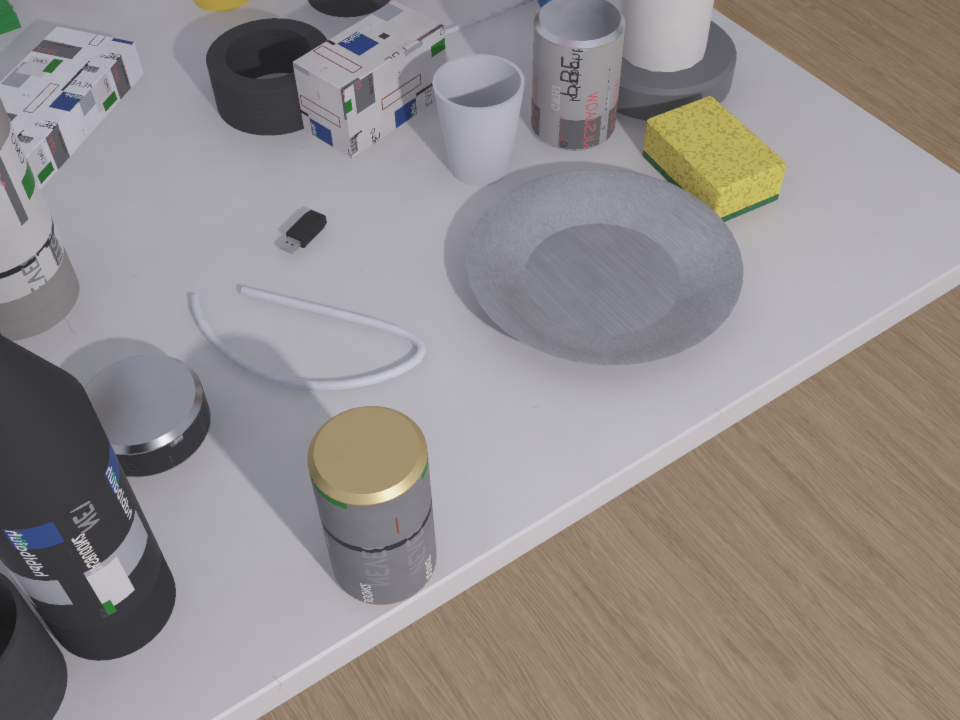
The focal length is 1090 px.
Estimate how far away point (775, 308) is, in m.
0.821
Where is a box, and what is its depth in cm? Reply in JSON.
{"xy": [66, 93], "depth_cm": 94.5}
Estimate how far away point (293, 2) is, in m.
1.096
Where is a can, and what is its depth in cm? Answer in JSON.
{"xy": [150, 412], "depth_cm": 72.2}
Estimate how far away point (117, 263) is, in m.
0.862
